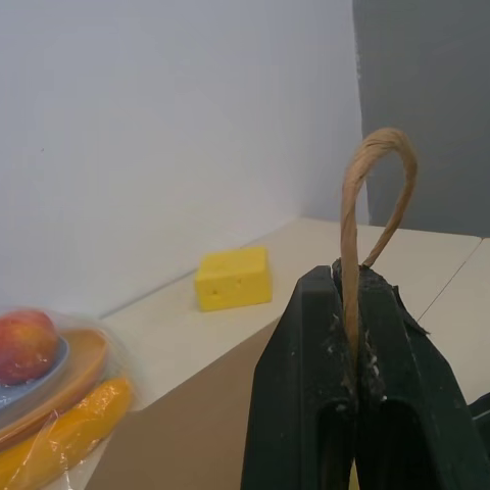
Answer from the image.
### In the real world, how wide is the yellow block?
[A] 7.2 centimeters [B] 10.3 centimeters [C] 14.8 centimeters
[B]

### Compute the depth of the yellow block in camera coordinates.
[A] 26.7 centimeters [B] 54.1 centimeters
[B]

